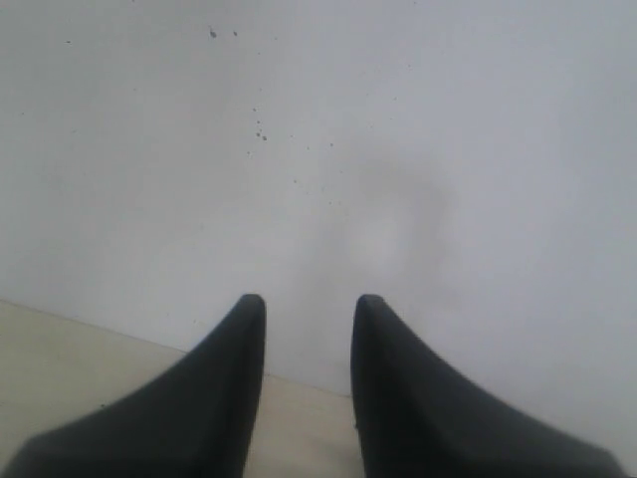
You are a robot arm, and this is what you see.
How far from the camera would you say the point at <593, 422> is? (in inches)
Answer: The estimated depth of the point at <593, 422> from the camera is 34.1 in.
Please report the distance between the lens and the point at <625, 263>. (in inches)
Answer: The point at <625, 263> sits 30.9 in from the camera.
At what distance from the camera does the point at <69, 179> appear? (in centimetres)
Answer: The distance from the camera to the point at <69, 179> is 59.1 cm.
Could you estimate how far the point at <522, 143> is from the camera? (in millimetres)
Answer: From the viewpoint of this photo, the point at <522, 143> is 681 mm away.
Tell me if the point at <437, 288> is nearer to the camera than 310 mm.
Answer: No
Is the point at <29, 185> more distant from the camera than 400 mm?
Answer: Yes
